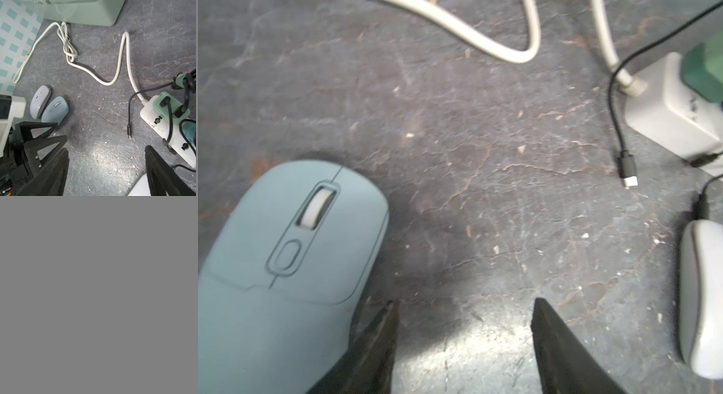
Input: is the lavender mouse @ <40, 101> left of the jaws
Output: Yes.
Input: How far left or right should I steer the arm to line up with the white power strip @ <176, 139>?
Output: 11.2 cm to the right.
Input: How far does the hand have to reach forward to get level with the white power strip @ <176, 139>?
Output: 6.3 cm.
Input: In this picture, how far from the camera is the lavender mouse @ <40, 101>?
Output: 35.9 cm.
